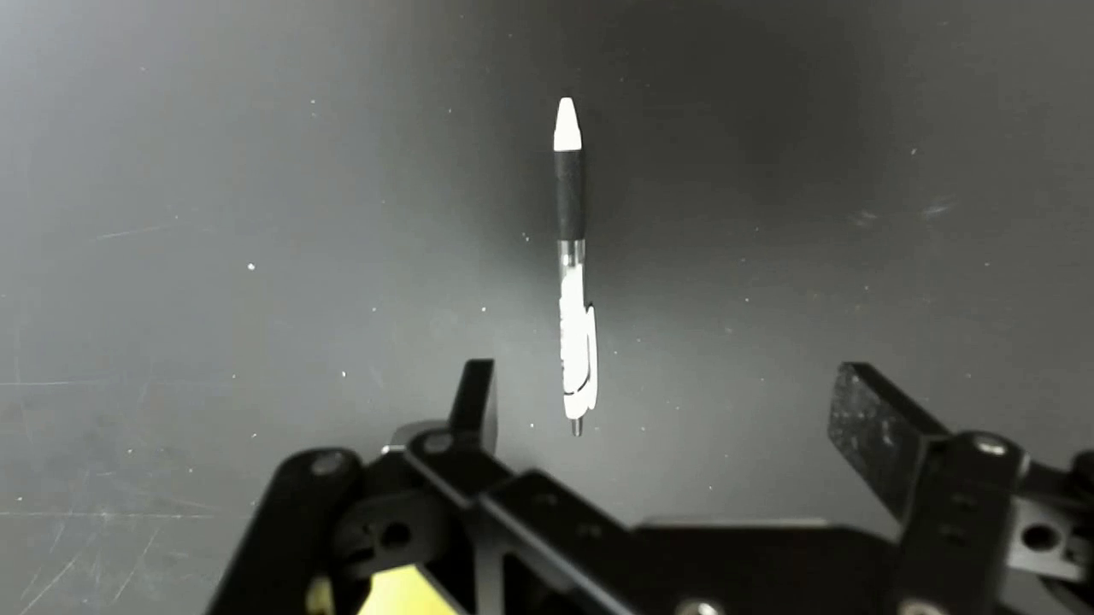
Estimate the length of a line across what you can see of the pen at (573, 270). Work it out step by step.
Real span ≈ 13.9 cm
Edge pixels: (565, 97), (582, 429)
Span in the image = √((582 - 565)² + (429 - 97)²) = 332 px
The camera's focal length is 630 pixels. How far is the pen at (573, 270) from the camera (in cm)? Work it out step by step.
Distance from the camera = focal length × real span / span in the image = 630 × 13.9 / 332 = 26.4 cm
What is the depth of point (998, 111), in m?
0.237
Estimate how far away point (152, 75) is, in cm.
24.6
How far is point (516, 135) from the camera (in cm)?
24.5
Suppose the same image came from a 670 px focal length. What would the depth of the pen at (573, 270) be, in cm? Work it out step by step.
Distance from the camera = focal length × real span / span in the image = 670 × 13.9 / 332 = 28.1 cm
